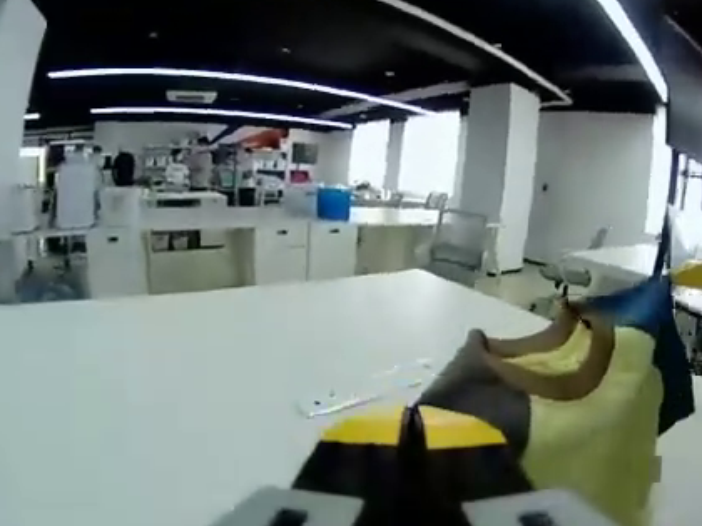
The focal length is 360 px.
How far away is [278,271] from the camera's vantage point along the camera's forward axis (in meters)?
2.466

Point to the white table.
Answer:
(112,404)

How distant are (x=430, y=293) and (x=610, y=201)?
4546mm

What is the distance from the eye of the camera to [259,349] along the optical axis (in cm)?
66.8

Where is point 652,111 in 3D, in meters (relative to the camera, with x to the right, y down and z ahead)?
(4.099, -2.174, 3.205)

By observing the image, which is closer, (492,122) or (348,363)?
(348,363)

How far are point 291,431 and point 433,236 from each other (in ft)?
9.382

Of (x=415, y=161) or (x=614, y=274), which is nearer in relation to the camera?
(x=614, y=274)

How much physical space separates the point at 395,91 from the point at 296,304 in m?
5.593

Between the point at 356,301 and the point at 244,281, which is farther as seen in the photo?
the point at 244,281

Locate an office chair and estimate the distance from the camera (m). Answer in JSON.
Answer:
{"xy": [458, 246], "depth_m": 2.975}

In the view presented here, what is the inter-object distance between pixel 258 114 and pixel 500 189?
4681 mm

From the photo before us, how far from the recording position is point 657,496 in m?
0.242

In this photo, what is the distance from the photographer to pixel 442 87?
4991mm

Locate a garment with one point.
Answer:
(595, 419)

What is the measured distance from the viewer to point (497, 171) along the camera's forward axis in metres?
4.245

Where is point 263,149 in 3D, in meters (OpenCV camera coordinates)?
(-1.660, -2.054, 6.119)

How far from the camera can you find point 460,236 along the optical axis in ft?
9.820

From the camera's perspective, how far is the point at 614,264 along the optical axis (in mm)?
1872

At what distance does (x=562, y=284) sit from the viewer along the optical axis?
2977mm
